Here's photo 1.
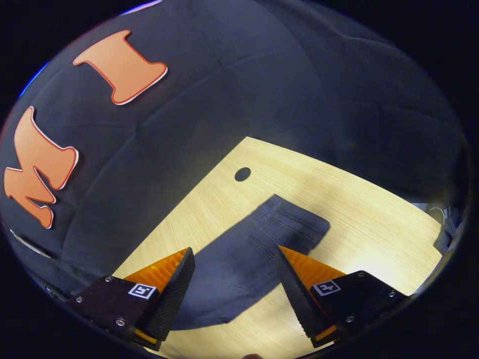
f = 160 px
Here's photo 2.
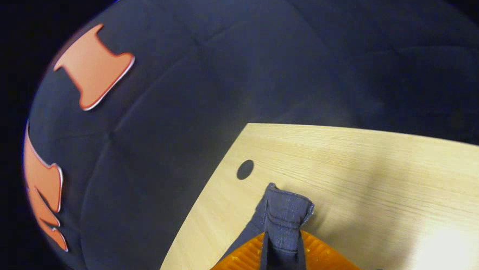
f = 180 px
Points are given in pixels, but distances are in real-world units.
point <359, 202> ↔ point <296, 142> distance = 0.158 m
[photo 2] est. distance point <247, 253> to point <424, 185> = 0.176 m
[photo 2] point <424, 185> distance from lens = 0.086 m
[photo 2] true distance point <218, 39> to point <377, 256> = 0.467 m
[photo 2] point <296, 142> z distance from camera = 0.276 m
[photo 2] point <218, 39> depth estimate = 0.330 m
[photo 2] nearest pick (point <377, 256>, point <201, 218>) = point <377, 256>
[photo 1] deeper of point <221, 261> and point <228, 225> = point <228, 225>
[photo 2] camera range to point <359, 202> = 0.134 m
